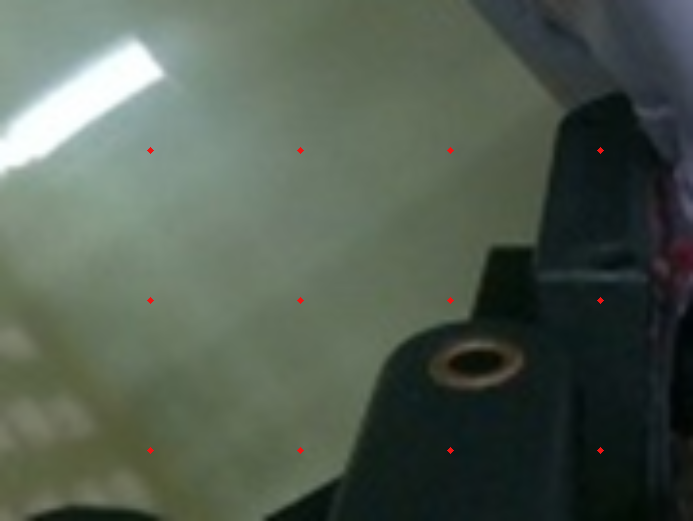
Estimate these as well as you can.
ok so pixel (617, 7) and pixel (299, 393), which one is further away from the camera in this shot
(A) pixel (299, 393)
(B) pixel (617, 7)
A
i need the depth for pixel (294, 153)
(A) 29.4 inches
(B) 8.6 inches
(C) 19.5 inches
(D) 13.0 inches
B
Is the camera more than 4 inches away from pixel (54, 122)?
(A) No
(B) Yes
B
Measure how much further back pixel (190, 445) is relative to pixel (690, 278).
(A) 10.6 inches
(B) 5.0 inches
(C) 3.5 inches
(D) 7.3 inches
B
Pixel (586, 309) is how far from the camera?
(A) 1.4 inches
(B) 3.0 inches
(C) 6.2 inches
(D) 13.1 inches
B
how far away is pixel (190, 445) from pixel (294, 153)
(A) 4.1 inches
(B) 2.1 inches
B
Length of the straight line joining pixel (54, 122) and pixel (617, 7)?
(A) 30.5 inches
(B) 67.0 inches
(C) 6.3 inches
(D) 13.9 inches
C
